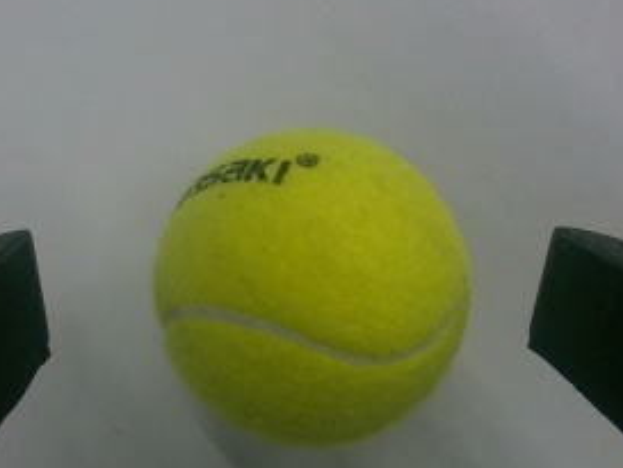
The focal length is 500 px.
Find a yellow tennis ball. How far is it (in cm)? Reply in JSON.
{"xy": [313, 288], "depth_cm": 8.0}
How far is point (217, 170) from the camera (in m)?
0.10
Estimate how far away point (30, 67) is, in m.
0.16
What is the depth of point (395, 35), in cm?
16.2
